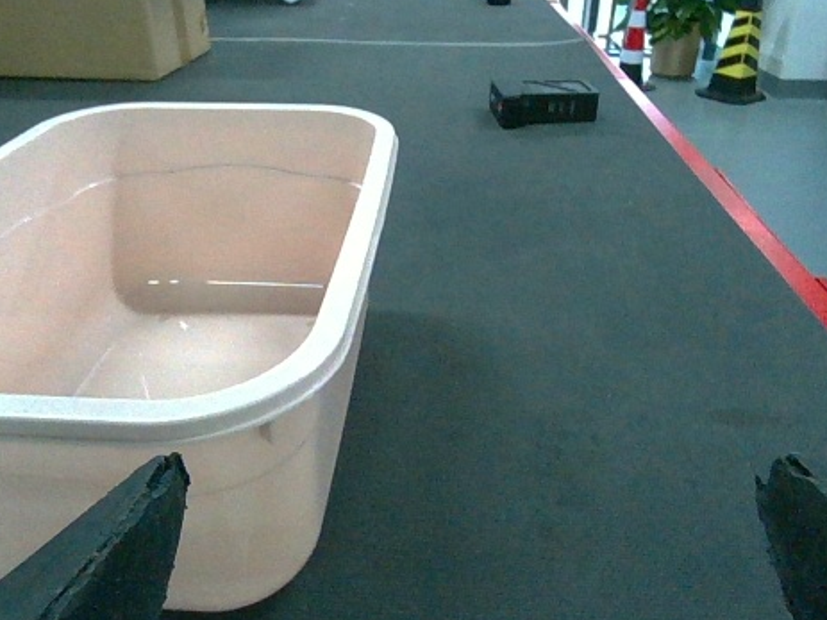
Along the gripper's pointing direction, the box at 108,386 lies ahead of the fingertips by 302 mm.
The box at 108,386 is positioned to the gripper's left.
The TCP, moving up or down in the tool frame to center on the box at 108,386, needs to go 207 mm down.
